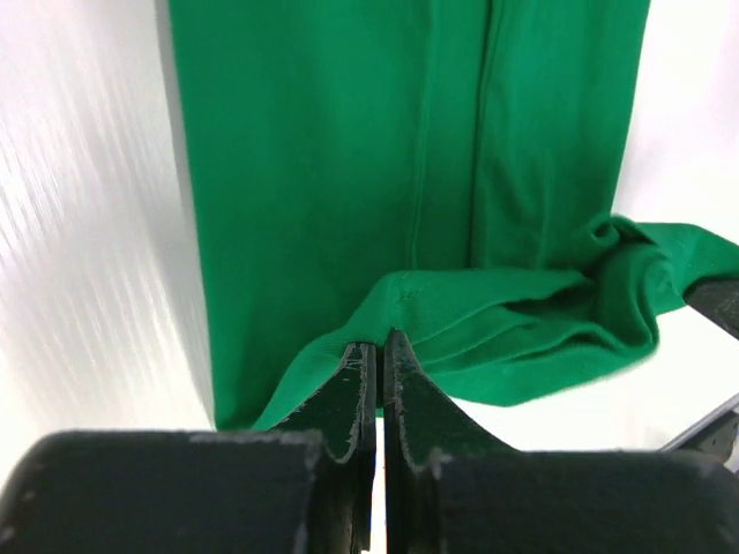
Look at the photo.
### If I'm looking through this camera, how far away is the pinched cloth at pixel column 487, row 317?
20.8 centimetres

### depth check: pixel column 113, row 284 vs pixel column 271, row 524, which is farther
Pixel column 113, row 284

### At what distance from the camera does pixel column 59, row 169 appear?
16.7 centimetres

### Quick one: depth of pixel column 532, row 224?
26.3 centimetres

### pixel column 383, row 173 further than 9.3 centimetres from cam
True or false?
True

